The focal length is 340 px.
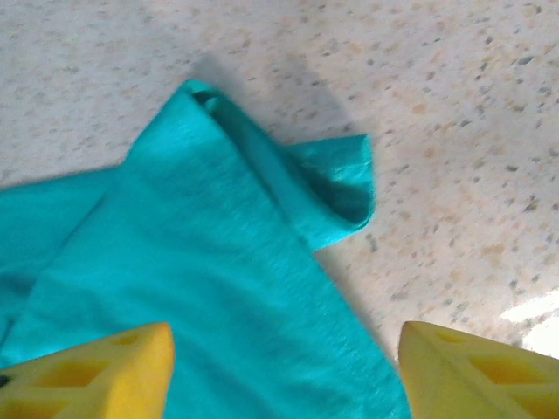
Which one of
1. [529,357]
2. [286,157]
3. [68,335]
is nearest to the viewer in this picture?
[529,357]

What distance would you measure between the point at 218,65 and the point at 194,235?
8.2 cm

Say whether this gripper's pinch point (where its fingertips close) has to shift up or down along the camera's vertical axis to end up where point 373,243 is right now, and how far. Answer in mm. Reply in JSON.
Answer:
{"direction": "up", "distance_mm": 21}

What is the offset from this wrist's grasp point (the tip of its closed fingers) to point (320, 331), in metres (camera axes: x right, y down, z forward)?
(0.017, 0.020, 0.065)

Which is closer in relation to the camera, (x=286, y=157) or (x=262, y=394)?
(x=286, y=157)

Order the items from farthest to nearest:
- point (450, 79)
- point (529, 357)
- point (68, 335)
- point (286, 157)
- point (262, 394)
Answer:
1. point (68, 335)
2. point (262, 394)
3. point (286, 157)
4. point (450, 79)
5. point (529, 357)

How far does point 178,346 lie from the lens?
0.19 m

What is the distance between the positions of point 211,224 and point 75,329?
0.439ft

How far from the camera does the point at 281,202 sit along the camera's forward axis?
14.9 cm

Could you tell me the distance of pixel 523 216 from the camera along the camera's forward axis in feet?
0.41

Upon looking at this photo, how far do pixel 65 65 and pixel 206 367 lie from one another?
19.5 centimetres

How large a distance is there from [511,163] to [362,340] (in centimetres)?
9.3

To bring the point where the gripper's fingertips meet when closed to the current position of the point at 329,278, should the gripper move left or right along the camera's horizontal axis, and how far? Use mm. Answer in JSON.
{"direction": "right", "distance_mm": 21}

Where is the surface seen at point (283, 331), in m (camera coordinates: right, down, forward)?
(0.001, 0.058, 0.167)

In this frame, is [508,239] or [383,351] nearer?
[508,239]

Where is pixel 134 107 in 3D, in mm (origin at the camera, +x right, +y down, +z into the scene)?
(-80, -57, 186)

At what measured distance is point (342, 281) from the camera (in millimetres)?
154

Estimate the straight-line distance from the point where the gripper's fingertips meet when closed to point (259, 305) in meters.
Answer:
0.08

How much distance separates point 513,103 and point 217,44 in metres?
0.13

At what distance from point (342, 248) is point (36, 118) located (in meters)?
0.21

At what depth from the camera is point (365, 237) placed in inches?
5.79

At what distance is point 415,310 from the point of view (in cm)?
14.3

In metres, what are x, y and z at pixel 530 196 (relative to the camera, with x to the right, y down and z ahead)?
(0.090, -0.006, 0.122)

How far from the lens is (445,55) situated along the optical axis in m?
0.12

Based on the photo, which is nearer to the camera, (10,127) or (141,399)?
(141,399)

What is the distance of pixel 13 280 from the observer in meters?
0.24

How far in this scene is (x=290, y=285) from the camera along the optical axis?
0.16 m
